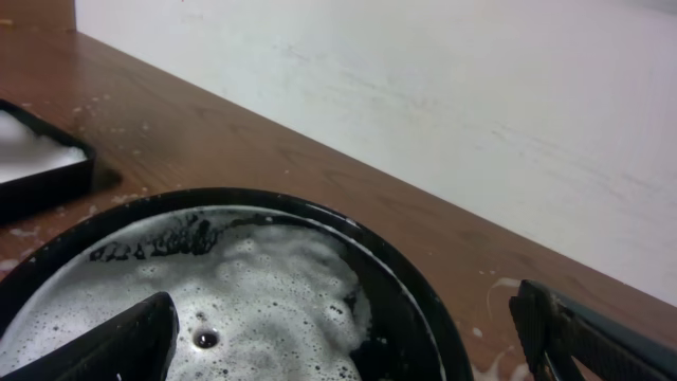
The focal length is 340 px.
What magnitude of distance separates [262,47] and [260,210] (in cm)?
40.0

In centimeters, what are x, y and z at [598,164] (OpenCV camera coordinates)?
(39.8, -3.7, 51.4)

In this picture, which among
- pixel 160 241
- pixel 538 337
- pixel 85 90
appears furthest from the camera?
pixel 85 90

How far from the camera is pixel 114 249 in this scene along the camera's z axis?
30.7 centimetres

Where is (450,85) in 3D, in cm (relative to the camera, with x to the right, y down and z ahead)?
(18.6, -16.8, 55.6)

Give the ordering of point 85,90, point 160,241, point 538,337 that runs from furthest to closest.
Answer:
point 85,90
point 160,241
point 538,337

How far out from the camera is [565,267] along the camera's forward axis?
0.534 m

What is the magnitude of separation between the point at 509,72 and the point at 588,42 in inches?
4.06

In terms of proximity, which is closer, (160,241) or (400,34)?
(160,241)

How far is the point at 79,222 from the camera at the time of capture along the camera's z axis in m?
0.328

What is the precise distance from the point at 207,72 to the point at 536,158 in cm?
66.4

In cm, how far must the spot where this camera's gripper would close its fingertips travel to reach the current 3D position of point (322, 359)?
21.0

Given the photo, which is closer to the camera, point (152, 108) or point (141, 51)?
point (152, 108)

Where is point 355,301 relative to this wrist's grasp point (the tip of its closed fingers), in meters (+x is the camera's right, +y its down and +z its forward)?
(0.021, 0.076, 0.245)

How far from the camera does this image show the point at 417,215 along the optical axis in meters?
0.540

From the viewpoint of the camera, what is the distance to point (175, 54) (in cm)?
76.7

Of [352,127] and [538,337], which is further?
[352,127]

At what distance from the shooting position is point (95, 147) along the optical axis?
444 millimetres

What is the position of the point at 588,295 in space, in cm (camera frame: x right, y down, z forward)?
(35.9, 15.2, 48.2)

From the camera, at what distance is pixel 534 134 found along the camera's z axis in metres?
0.534

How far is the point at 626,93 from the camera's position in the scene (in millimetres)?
475

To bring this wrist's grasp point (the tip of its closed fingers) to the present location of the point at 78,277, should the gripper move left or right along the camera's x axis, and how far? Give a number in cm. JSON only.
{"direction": "left", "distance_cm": 20.6}

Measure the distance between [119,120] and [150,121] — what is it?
0.044 m

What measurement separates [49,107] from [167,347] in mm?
581

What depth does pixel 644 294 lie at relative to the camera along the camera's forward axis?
536 mm

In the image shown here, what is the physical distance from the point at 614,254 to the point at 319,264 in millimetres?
496

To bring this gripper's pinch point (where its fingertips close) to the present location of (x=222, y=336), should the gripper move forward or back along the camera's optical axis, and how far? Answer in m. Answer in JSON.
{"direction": "forward", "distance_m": 0.176}
